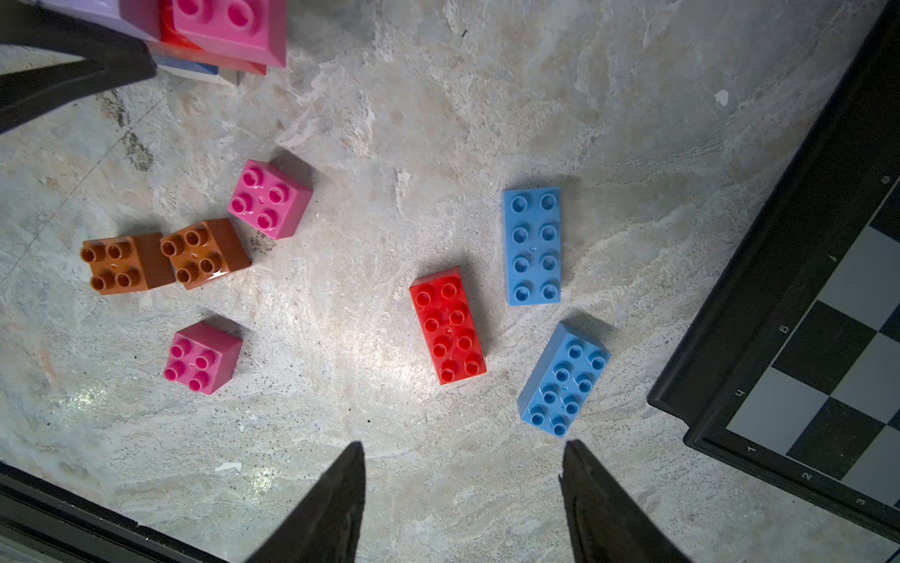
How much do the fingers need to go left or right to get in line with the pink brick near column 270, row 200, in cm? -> 10.6 centimeters to the left
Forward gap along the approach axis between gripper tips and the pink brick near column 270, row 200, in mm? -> 111 millimeters
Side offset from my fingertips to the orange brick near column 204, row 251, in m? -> 0.151 meters to the left
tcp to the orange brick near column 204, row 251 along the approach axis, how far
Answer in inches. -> 4.3 inches
